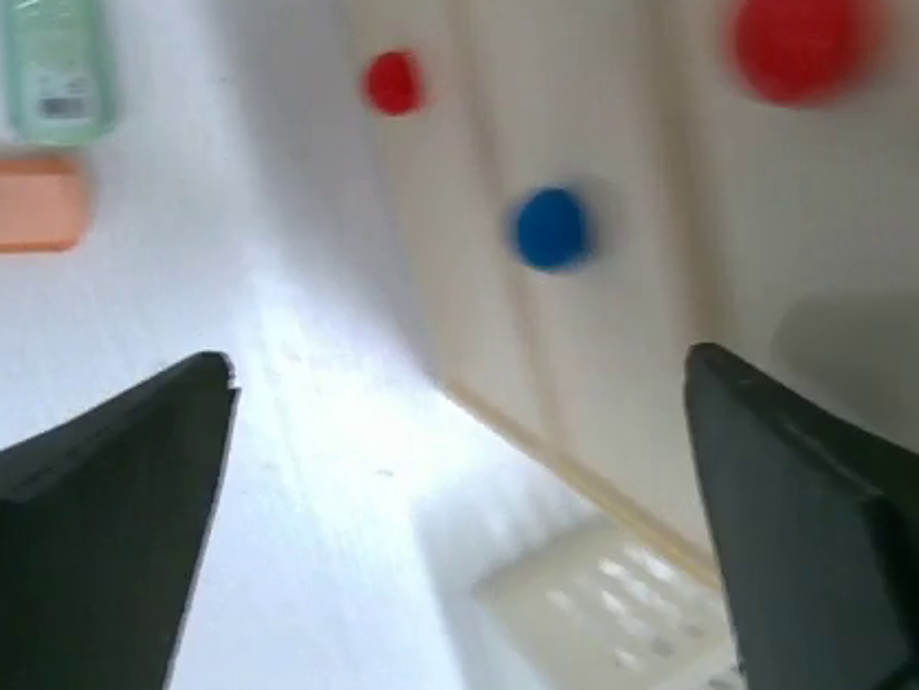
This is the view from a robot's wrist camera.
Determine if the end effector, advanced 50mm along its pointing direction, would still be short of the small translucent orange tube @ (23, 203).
Yes
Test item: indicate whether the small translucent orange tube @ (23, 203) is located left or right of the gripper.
Left
